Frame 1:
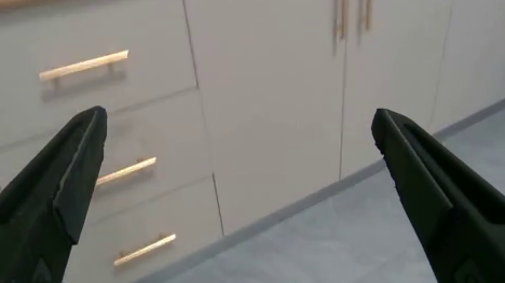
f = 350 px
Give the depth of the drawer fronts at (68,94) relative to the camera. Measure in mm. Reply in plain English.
Looking through the camera, the drawer fronts at (68,94) are about 593 mm away.
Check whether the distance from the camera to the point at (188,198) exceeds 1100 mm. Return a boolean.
False
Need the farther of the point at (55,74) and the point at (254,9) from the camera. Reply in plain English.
Given the point at (55,74) and the point at (254,9), the farther one from the lens is the point at (254,9).
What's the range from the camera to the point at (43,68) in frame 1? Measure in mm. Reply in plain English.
As far as I can tell, the point at (43,68) in frame 1 is 549 mm from the camera.
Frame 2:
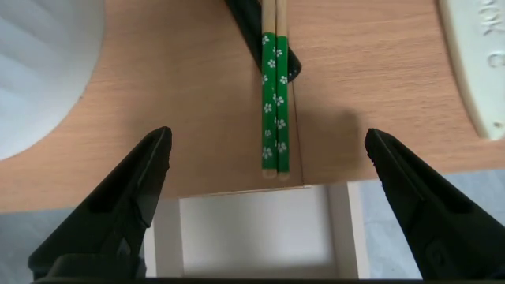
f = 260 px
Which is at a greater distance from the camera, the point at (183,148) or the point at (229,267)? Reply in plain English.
Comparing the point at (229,267) and the point at (183,148), the more distant object is the point at (229,267).
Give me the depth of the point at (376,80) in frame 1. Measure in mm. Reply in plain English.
The point at (376,80) in frame 1 appears at a camera distance of 1063 mm.
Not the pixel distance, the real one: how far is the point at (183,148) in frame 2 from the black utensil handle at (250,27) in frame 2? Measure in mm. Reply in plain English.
From the point at (183,148) in frame 2 to the black utensil handle at (250,27) in frame 2 it is 83 mm.
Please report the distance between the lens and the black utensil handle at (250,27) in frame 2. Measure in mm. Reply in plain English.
The black utensil handle at (250,27) in frame 2 appears at a camera distance of 151 mm.
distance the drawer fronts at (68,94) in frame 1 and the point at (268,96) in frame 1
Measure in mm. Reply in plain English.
The point at (268,96) in frame 1 lies at a distance from the drawer fronts at (68,94) in frame 1 of about 453 mm.
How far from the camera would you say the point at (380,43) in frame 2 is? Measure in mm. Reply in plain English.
Measured from the camera, the point at (380,43) in frame 2 is 162 mm away.
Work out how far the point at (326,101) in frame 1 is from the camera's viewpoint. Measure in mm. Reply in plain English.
The range from the camera to the point at (326,101) in frame 1 is 989 mm.
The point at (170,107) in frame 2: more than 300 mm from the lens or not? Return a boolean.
False
